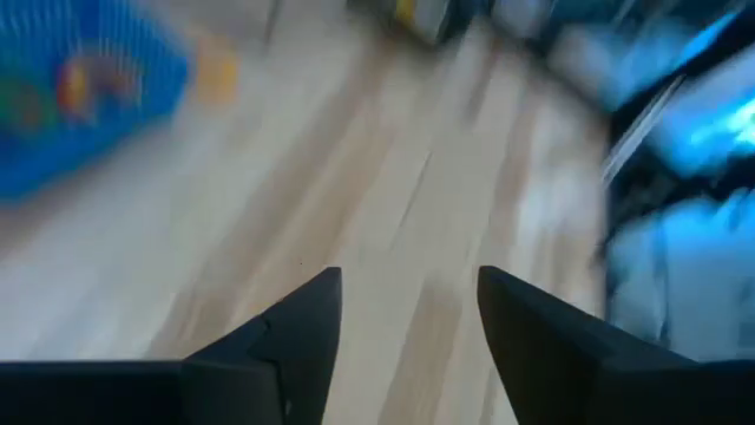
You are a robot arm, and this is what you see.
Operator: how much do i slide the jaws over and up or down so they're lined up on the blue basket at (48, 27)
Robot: left 24.9 cm and up 9.0 cm
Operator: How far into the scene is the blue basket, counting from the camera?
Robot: around 27.2 cm
